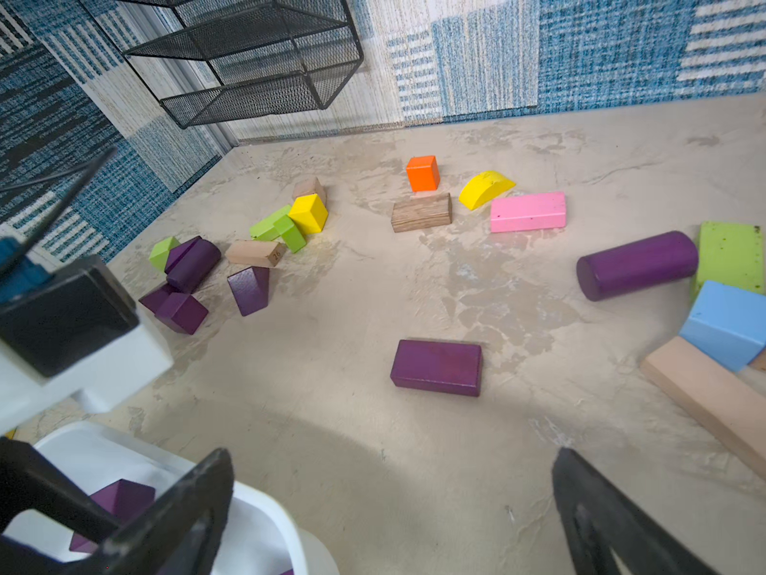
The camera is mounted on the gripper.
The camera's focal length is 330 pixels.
<question>Along the hand's own axes, what displacement gets it to the lime slab? Report lengths in centimetres.</question>
<answer>20.9 cm right, 1.4 cm up, 12.9 cm forward</answer>
